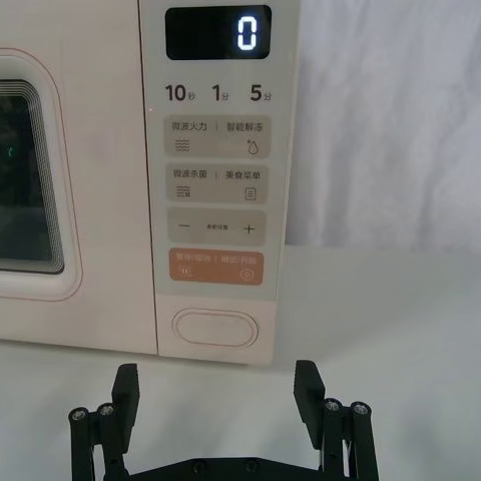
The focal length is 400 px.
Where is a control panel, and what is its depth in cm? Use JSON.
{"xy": [217, 191], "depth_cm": 22.7}
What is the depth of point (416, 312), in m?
0.36
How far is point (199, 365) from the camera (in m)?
0.29
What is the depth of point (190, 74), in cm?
20.4
